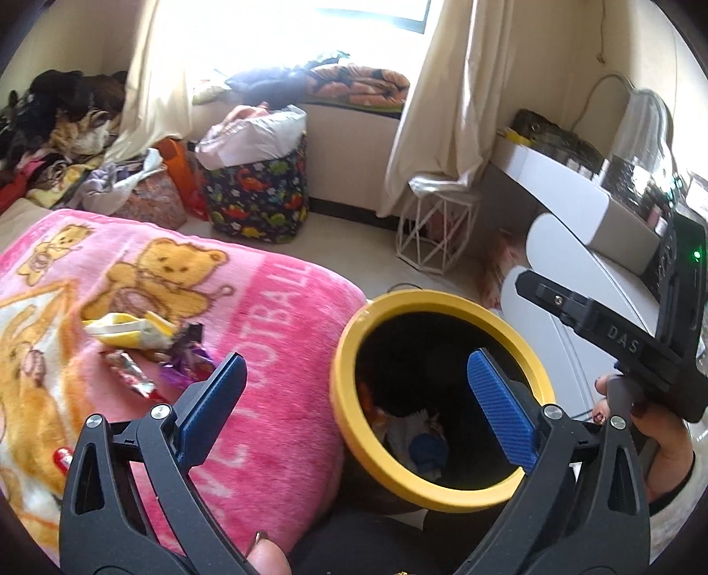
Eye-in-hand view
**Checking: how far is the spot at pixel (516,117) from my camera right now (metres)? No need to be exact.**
1.02 meters from the camera.

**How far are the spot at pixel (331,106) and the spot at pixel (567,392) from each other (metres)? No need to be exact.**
Somewhere around 1.49 meters.

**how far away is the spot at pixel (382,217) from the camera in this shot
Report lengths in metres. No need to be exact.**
I'd estimate 1.39 meters.

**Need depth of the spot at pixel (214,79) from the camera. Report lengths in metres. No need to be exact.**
The depth is 1.27 meters.

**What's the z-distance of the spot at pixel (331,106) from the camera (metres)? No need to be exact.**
Around 1.19 meters.

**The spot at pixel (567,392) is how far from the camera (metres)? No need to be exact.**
The depth is 0.41 meters.

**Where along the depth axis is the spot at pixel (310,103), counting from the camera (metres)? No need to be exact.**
About 1.19 meters.

